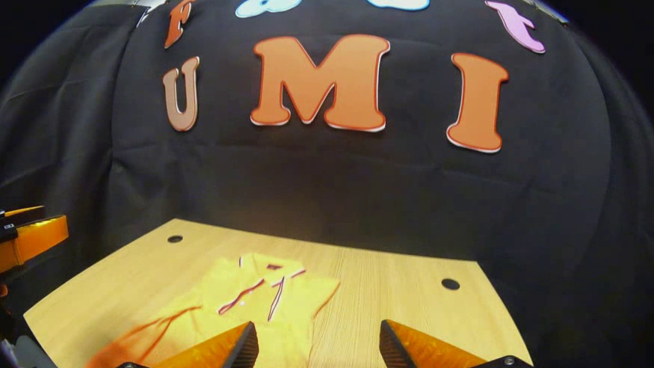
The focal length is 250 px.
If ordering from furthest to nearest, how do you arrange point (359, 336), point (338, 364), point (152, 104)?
point (152, 104) → point (359, 336) → point (338, 364)

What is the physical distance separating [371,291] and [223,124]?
63.9cm

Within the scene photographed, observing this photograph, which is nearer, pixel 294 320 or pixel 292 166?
pixel 294 320

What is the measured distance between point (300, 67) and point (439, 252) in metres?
0.701

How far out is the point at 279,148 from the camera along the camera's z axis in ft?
2.067

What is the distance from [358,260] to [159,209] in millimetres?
755

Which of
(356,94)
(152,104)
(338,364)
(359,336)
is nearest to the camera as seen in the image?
(338,364)

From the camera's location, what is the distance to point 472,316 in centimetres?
36.7

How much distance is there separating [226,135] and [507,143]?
0.791 m

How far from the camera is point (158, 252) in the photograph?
0.545 meters

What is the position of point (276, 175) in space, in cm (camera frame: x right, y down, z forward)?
(-14.1, -2.9, 66.0)

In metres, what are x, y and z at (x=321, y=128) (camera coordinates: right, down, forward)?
(-0.013, -0.161, 0.592)

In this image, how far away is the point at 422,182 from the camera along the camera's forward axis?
0.589 meters

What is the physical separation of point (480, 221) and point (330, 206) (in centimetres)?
44.4

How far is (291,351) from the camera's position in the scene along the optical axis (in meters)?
0.280

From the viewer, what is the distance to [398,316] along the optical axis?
0.388 meters

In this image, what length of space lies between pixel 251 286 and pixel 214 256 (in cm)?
19.1

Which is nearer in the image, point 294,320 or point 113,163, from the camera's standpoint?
point 294,320

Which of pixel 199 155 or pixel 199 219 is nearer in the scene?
pixel 199 155

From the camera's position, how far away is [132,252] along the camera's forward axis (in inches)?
20.37

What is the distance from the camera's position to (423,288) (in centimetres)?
48.6

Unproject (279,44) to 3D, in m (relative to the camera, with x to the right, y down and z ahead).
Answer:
(-0.114, -0.434, 0.532)

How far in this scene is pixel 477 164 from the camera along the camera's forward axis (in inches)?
21.35
